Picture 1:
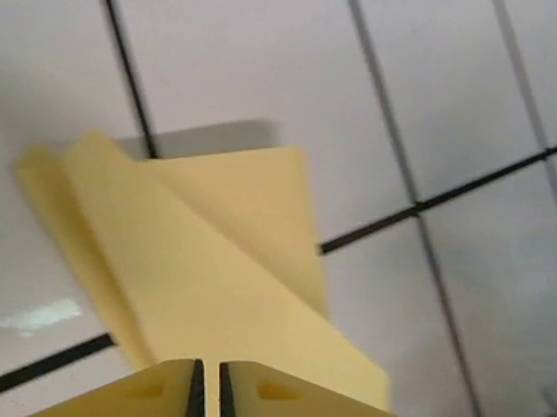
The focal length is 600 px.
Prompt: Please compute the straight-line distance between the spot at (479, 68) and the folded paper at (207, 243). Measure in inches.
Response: 6.6

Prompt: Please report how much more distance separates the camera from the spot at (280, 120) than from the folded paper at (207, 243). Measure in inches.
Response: 1.3

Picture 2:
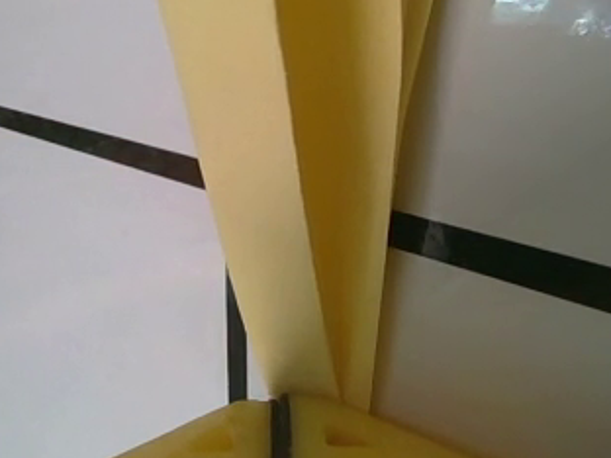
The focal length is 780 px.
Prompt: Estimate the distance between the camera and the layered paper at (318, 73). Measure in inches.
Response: 2.8

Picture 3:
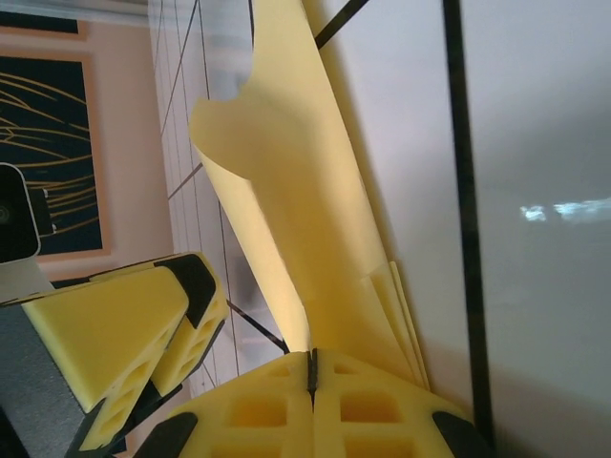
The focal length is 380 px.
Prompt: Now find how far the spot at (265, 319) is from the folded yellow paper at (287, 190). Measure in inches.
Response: 3.5

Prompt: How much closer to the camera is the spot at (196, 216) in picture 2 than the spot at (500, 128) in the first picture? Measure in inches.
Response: 6.5

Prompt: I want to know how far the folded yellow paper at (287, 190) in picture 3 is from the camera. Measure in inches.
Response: 4.2

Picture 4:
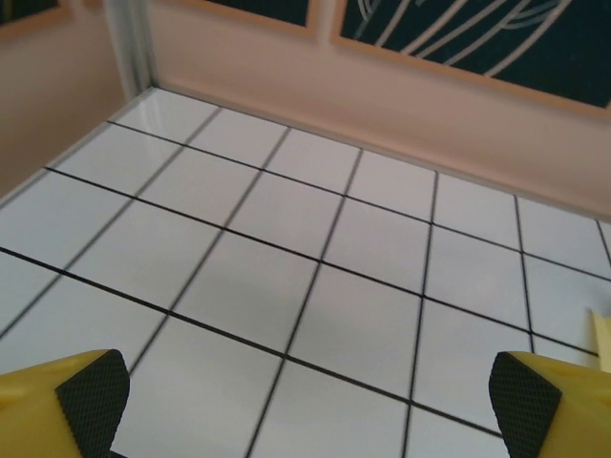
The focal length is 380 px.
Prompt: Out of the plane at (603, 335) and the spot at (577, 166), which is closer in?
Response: plane at (603, 335)

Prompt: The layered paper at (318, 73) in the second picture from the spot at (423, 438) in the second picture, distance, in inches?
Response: 1.5

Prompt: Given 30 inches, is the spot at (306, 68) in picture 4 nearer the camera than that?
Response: Yes.

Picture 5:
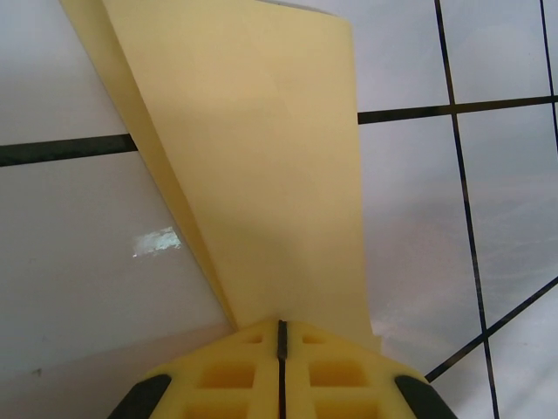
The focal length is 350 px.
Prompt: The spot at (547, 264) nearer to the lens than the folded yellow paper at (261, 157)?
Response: No.

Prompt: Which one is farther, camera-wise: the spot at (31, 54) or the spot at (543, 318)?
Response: spot at (543, 318)

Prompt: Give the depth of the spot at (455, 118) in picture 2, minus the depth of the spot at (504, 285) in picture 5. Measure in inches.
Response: -3.5

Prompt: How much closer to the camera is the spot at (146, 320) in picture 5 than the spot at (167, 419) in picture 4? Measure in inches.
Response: 6.8

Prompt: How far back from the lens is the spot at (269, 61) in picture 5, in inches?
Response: 3.7

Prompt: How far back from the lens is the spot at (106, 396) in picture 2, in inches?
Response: 5.3

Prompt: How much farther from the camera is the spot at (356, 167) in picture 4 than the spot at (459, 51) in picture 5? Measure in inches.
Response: 12.5

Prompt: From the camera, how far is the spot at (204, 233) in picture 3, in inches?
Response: 12.4

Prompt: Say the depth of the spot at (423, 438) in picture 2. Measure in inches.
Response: 3.1

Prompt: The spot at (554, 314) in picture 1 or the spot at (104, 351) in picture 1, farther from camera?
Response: spot at (554, 314) in picture 1

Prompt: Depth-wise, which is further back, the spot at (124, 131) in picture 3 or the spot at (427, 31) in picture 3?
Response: spot at (124, 131) in picture 3

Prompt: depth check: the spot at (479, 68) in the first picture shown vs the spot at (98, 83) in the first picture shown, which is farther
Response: spot at (479, 68) in the first picture shown

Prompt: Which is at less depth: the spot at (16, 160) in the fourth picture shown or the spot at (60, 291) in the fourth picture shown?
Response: spot at (60, 291) in the fourth picture shown

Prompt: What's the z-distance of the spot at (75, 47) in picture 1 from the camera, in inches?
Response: 5.8

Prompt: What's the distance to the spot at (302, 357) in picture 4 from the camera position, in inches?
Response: 11.6

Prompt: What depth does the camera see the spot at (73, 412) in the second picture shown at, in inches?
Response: 5.7

